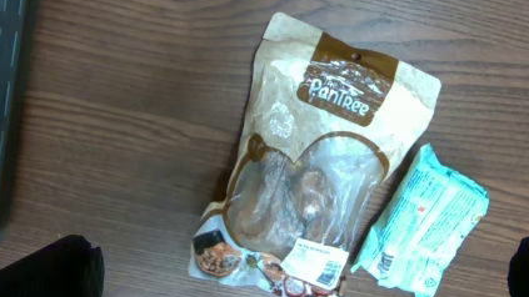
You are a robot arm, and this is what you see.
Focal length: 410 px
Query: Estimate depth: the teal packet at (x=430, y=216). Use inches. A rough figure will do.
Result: 13
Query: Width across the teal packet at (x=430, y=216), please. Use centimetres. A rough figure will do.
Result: 7
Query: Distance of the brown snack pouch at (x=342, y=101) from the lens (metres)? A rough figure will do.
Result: 0.33
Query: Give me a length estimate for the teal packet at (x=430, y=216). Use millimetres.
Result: 116
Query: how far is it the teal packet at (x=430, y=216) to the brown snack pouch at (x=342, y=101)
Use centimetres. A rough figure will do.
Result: 12
